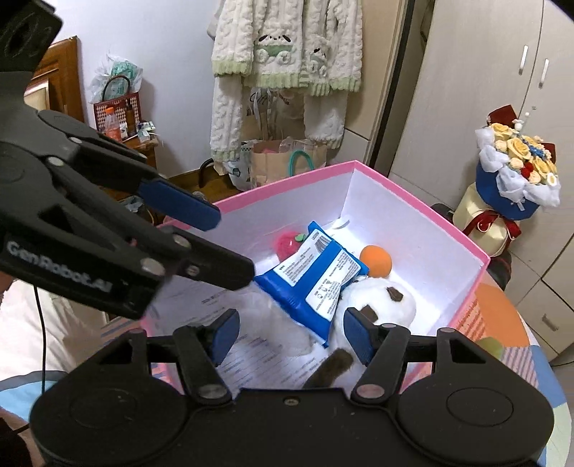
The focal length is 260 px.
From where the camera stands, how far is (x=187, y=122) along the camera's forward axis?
128.5 centimetres

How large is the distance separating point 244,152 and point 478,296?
3.625 ft

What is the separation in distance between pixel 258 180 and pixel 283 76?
0.460 m

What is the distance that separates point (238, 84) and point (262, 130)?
2.123 ft

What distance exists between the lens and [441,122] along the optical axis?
0.688 meters

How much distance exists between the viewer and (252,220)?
269 mm

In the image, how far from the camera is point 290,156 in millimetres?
1016

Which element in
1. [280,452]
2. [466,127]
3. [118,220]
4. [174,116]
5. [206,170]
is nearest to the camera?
[280,452]

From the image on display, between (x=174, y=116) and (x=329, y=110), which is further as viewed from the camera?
(x=174, y=116)

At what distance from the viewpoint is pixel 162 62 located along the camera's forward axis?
951 millimetres

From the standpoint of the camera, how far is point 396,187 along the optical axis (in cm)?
28.7

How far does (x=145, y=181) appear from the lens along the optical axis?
0.436 feet

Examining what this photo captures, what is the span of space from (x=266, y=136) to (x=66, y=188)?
4.923ft

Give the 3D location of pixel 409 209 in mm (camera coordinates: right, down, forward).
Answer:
(136, -52, 283)

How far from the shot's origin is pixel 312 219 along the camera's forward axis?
34.0cm

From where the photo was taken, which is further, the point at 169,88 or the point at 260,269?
the point at 169,88

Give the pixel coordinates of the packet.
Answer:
(316, 280)

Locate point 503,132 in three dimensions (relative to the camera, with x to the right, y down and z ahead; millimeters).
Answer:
(488, -279, 417)
